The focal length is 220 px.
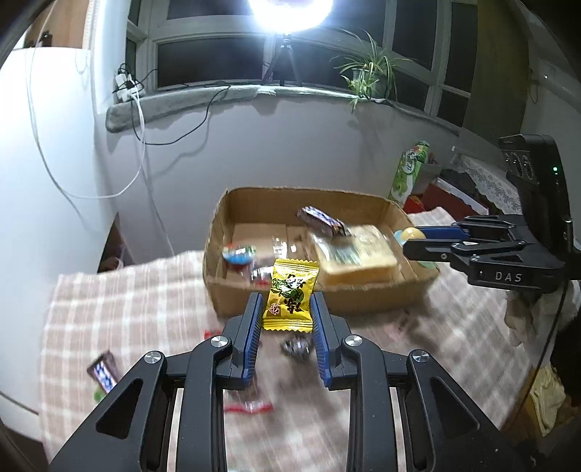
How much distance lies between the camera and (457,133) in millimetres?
859

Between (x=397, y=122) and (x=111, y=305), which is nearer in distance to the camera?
(x=111, y=305)

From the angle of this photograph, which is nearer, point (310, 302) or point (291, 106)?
point (310, 302)

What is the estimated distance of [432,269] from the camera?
0.739 ft

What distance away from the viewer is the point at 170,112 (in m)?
0.46

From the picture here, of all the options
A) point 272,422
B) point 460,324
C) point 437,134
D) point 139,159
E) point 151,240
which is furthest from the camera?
point 437,134

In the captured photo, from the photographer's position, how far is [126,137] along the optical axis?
17.49 inches

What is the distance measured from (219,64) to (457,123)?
7.532ft

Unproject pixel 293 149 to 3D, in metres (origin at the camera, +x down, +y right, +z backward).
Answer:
(-0.293, 0.024, -0.671)

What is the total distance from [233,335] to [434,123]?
1163 mm

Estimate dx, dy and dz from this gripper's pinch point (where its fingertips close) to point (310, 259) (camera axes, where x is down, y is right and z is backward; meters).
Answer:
(-0.013, 0.030, -0.142)

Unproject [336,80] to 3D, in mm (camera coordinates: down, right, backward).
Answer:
(-1085, 338, -1199)

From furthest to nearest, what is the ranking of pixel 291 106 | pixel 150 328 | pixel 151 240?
pixel 151 240 → pixel 291 106 → pixel 150 328

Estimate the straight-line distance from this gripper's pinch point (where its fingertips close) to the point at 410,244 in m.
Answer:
0.12

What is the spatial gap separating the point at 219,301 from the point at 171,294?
0.08 metres

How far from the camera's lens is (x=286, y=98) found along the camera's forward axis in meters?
0.55

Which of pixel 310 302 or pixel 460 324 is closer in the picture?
pixel 310 302

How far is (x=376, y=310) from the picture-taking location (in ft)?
0.79

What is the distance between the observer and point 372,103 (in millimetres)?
639

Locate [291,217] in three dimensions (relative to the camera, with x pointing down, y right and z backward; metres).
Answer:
(-0.036, 0.007, -0.341)

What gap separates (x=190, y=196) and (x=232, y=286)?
0.56 meters

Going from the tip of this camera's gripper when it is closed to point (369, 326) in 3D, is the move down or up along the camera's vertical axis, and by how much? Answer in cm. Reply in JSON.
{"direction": "down", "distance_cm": 6.3}

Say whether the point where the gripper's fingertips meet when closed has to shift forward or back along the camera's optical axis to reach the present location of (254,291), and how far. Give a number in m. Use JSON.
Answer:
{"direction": "forward", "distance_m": 0.053}

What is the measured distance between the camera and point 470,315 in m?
0.23

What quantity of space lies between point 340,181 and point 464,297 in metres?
0.65

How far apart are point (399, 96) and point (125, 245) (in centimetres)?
212.4

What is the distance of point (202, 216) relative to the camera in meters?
0.70
